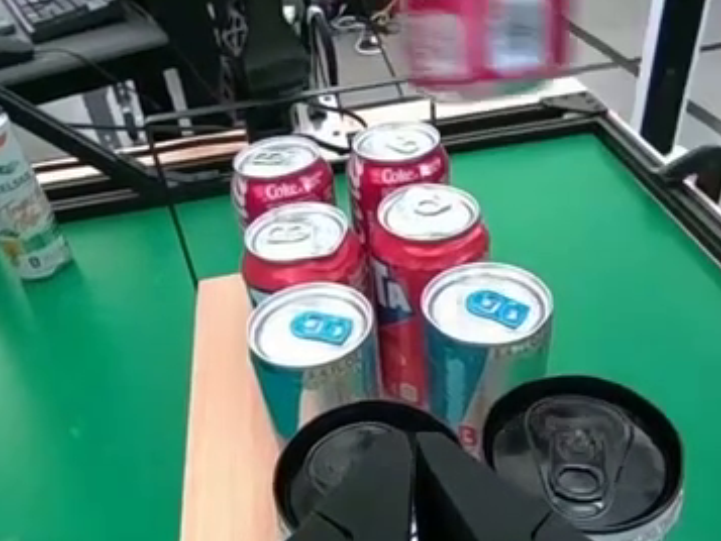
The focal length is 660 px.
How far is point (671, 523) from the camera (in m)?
0.166
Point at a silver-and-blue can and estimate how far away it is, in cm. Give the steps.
Location: (314, 354)
Opposite edges: (256, 376), (375, 336)
Span in pixels = √((375 - 256)² + (376 - 336)²) = 126 px
Actual span ≈ 5.0 cm
Distance = focal length · actual span / span in pixels = 660 · 5.0 / 126 = 26.2 cm
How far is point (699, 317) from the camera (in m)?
0.507
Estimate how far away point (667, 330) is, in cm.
49.9
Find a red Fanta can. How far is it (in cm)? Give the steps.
Location: (283, 174)
Opposite edges: (232, 189), (326, 163)
Span in pixels = √((326 - 232)² + (189 - 163)²) = 98 px
Actual span ≈ 5.9 cm
Distance = focal length · actual span / span in pixels = 660 · 5.9 / 98 = 39.7 cm
